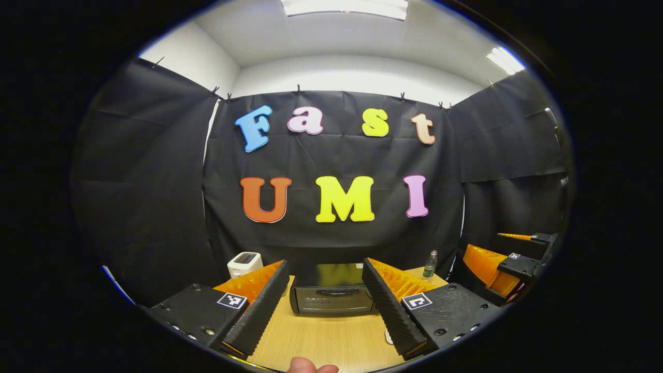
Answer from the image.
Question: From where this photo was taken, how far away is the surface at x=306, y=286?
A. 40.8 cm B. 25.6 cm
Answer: A.

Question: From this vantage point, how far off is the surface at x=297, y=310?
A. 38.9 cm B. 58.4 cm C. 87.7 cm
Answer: A.

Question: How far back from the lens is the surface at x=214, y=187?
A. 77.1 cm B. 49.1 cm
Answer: A.

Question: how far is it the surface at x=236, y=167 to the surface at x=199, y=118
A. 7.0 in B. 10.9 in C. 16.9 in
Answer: C.

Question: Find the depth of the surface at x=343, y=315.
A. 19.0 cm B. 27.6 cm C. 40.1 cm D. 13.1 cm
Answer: C.

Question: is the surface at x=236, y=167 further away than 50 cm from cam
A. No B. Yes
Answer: B.

